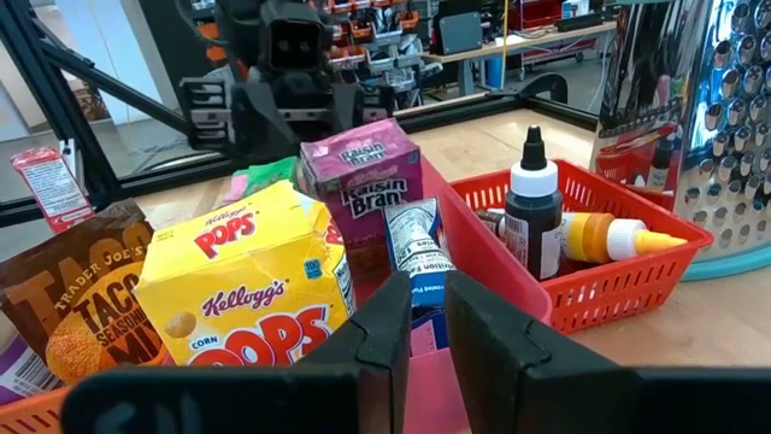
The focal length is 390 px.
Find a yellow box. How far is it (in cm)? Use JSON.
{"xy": [245, 289], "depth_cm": 13.5}
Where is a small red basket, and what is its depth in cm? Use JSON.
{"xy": [604, 293], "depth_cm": 22.3}
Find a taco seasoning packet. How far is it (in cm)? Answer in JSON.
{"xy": [70, 306], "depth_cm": 17.9}
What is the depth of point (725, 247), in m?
0.267
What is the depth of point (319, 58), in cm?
33.7
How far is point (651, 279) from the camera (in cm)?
22.5
